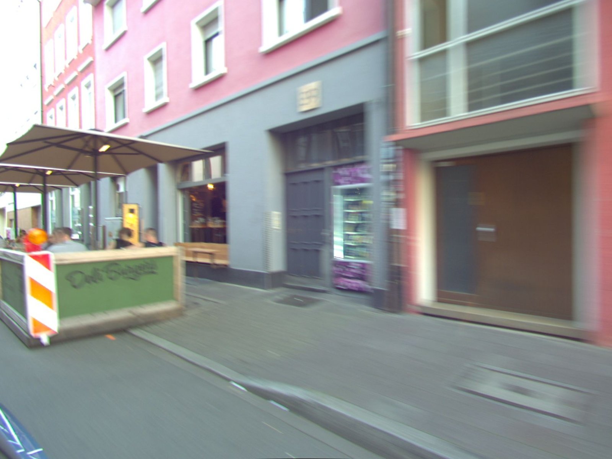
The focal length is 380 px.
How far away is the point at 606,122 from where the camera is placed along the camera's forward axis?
3.79m

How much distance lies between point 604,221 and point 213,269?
7.42 m

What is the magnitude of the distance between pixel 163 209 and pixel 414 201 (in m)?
7.87

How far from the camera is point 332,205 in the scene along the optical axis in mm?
7069

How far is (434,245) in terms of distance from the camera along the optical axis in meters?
5.51

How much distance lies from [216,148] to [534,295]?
729 centimetres

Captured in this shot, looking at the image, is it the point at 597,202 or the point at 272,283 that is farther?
the point at 272,283

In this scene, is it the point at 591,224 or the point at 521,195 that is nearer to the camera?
the point at 591,224

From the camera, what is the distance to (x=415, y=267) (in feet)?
17.6

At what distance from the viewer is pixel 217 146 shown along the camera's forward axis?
9036 millimetres

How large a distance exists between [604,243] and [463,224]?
1674 mm

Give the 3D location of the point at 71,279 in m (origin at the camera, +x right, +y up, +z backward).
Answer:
(-3.16, -0.65, -5.15)

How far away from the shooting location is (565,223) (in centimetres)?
444

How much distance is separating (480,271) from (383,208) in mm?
1596

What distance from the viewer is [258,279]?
7.87 metres

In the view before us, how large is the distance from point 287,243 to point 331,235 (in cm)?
124

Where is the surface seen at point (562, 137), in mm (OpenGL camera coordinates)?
(2834, 991, -4212)

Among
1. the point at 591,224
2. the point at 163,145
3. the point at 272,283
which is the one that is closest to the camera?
the point at 591,224

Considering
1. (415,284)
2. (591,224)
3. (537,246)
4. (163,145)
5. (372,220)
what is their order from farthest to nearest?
(163,145), (372,220), (415,284), (537,246), (591,224)

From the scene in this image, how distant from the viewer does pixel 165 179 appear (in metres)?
10.9

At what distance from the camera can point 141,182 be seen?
1185cm

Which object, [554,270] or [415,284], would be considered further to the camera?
[415,284]

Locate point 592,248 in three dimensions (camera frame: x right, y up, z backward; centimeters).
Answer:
(303, -20, -404)
